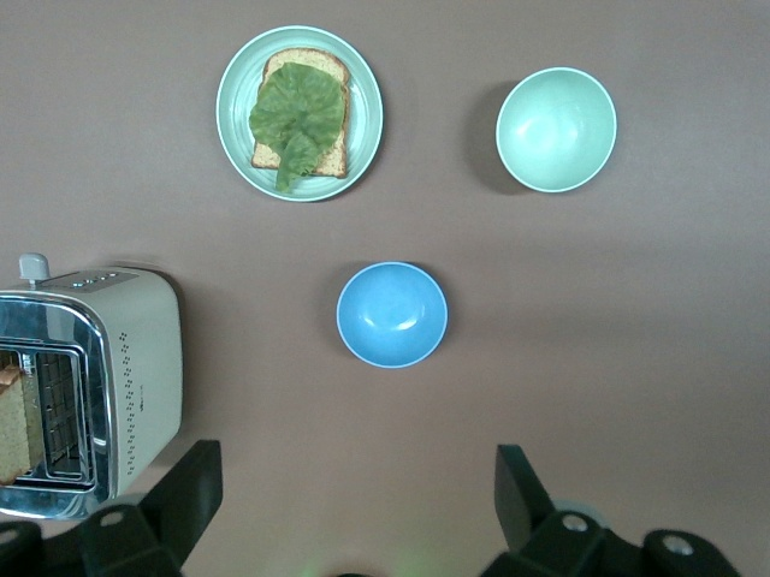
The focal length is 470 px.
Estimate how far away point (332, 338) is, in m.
0.637
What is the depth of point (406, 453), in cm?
66.9
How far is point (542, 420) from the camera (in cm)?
65.2
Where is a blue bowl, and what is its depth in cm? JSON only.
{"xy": [392, 314], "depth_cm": 61.5}
